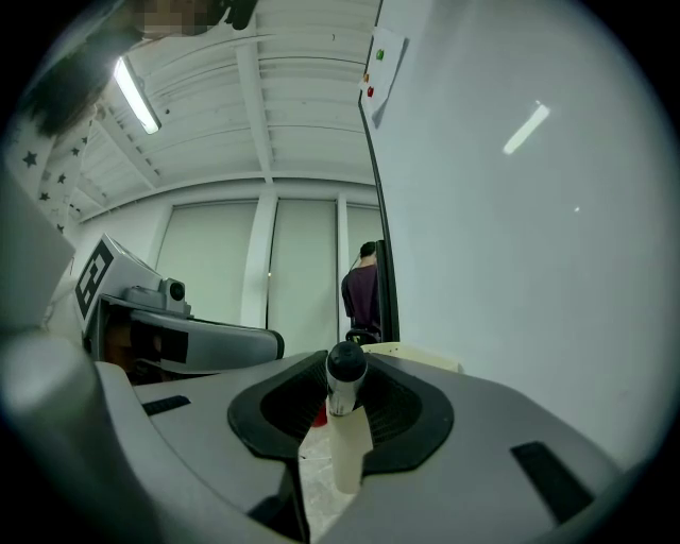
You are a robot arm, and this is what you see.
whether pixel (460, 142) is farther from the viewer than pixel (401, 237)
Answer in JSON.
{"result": false}
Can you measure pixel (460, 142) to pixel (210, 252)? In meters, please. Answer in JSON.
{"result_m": 2.44}
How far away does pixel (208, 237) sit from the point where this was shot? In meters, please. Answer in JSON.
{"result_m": 1.77}
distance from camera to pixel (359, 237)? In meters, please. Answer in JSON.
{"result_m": 2.11}
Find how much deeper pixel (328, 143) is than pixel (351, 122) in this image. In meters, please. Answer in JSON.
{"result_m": 0.24}
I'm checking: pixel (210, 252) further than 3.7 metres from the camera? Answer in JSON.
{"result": false}
